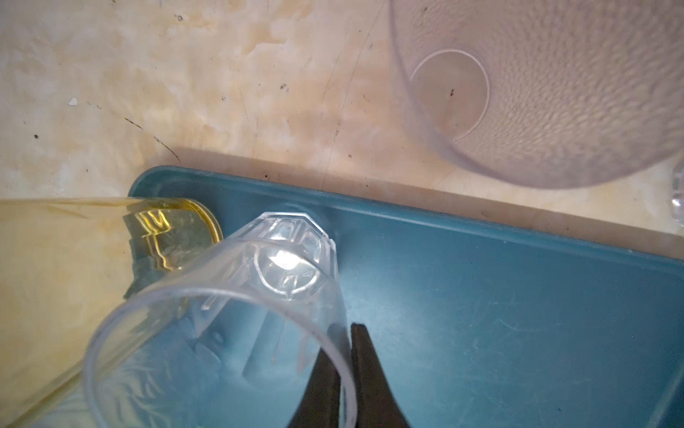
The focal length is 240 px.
Query: left or right to line up w/ the tray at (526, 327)? Reply in plain English.
Result: To line up with the tray, the gripper must shift right.
Query: How far is the tray beyond where the jaws currently end, along the gripper axis (m)? Reply in plain English.
Result: Looking down the gripper's axis, the fingertips are behind the tray by 0.046 metres.
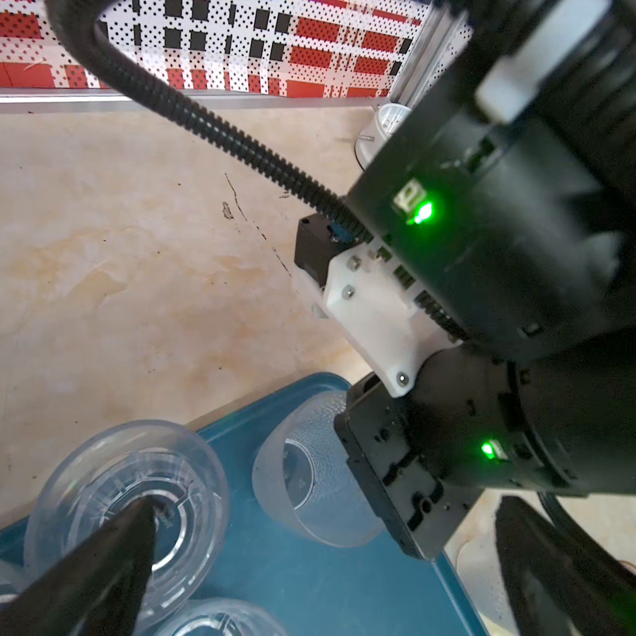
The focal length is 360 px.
Query: left or right to line up w/ the tray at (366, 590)? Reply in plain English.
Result: To line up with the tray, the gripper must shift right.
Query: How far is the tray beyond where the jaws currently end, along the gripper axis (m)? Reply in plain English.
Result: Looking down the gripper's axis, the fingertips are behind the tray by 0.091 metres.
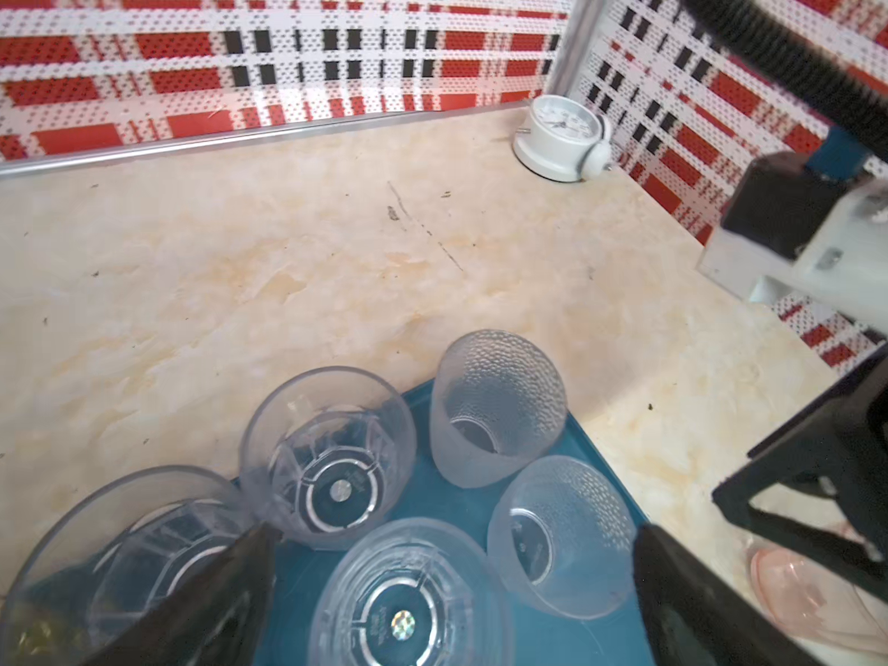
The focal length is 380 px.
Query: left or right to line up w/ the tray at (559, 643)? Reply in plain English.
Result: To line up with the tray, the gripper must shift right.
Query: How far is the tray beyond where the jaws currently end, along the gripper axis (m)? Reply in plain English.
Result: Looking down the gripper's axis, the fingertips are behind the tray by 0.071 metres.
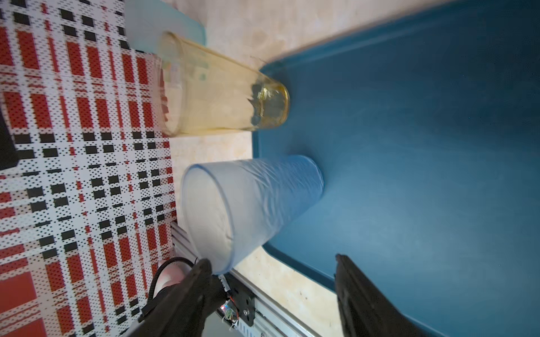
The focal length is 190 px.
Query: left or right to line up w/ the tray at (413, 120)? Reply in plain English.
Result: To line up with the tray, the gripper must shift right.
Query: How far is the tray beyond where the jaws currently end, along the gripper axis (m)? Reply in plain English.
Result: Looking down the gripper's axis, the fingertips are behind the tray by 0.106 metres.
